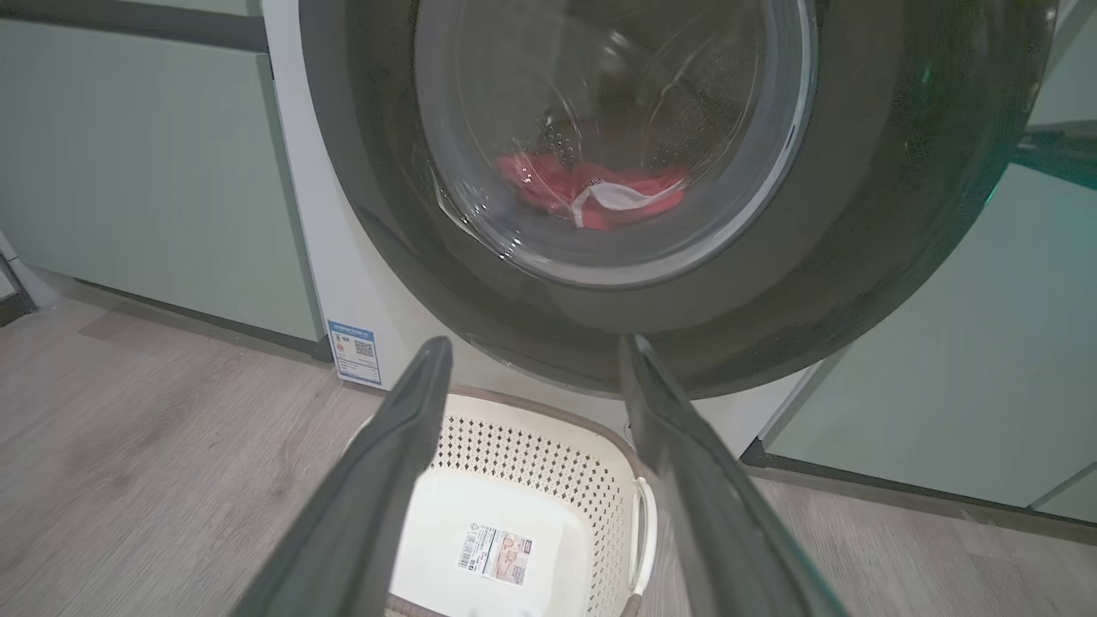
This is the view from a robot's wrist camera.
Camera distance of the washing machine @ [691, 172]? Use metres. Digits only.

0.422

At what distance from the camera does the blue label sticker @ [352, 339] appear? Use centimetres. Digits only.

61.1

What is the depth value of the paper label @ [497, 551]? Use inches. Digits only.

20.9

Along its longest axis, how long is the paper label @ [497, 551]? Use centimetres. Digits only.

8.4

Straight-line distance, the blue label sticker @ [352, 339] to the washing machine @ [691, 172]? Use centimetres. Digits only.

50.1

